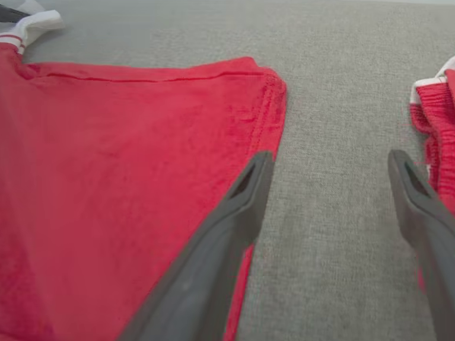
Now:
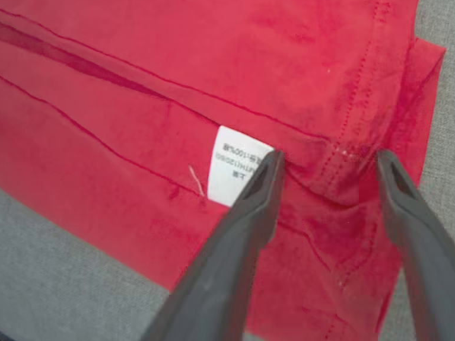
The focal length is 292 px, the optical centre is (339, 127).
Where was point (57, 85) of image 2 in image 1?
out of view
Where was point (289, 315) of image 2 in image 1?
out of view
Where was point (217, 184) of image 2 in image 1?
out of view
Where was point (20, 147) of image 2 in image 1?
out of view
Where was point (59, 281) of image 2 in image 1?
out of view
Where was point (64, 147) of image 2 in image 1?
out of view
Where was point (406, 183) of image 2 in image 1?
on the gripper
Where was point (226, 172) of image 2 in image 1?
out of view
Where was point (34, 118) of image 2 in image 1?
out of view
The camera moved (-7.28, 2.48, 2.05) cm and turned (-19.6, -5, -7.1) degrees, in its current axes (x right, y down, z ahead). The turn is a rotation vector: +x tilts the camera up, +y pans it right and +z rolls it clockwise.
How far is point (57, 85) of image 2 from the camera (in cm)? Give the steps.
Same point in image 1: out of view, so can't triangulate
Estimated depth ~ 12.6 cm
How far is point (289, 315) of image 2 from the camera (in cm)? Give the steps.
Same point in image 1: out of view, so can't triangulate
Estimated depth ~ 10.5 cm
